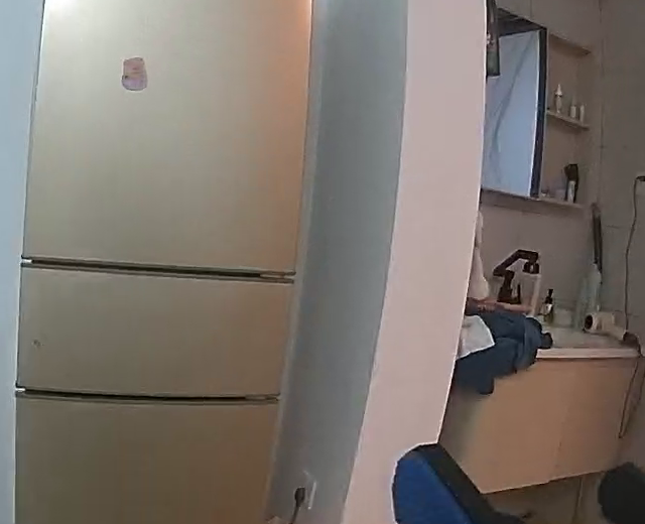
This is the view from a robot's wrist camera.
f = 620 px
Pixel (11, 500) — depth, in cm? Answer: 153.4 centimetres
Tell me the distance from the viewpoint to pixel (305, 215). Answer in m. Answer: 1.818 metres
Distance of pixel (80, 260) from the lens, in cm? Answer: 105.8 centimetres
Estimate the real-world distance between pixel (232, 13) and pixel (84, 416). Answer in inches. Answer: 32.7 inches
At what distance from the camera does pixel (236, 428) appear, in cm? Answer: 122.4 centimetres
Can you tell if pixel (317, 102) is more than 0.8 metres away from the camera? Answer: yes
